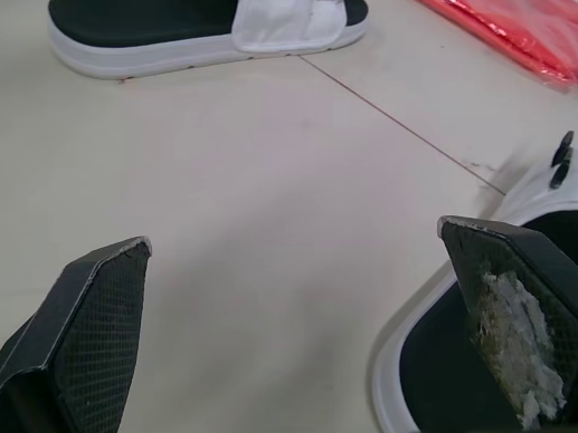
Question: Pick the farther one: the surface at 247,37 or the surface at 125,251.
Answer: Between the surface at 247,37 and the surface at 125,251, the more distant from the lens is the surface at 247,37.

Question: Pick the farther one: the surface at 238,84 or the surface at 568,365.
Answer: Between the surface at 238,84 and the surface at 568,365, the more distant from the lens is the surface at 238,84.

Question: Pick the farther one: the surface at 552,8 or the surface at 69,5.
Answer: Between the surface at 552,8 and the surface at 69,5, the more distant from the lens is the surface at 552,8.

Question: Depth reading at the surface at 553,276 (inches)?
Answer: The photo places the surface at 553,276 at a depth of 3 inches.

